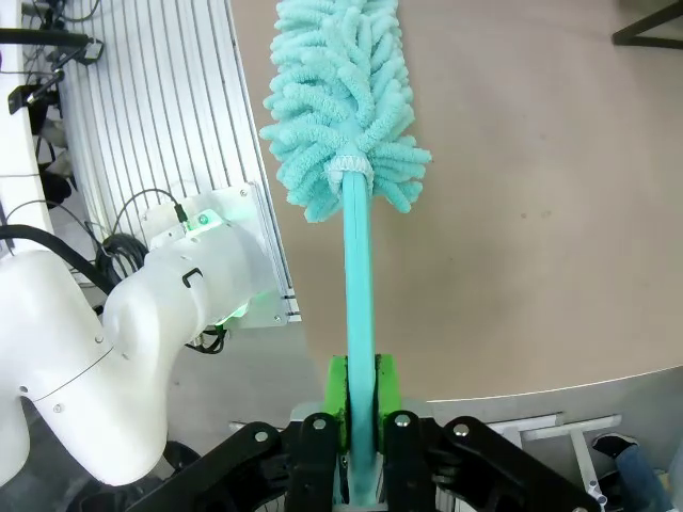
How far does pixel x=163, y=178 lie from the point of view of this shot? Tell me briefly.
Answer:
Roughly 60.4 cm.
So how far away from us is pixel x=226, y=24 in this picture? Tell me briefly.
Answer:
Maybe 49.1 cm.
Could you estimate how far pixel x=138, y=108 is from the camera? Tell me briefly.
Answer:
It's about 57.0 cm away.
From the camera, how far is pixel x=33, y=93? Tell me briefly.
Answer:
Around 51.4 cm.
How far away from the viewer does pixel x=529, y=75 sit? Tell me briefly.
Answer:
It's about 31.1 cm away.
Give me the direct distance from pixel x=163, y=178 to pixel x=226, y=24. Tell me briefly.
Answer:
The distance is about 27.9 cm.
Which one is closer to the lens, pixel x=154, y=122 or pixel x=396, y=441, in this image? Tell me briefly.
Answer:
Pixel x=396, y=441.
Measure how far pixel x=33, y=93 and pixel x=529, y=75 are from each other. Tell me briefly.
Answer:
Around 81.0 cm, point to point.
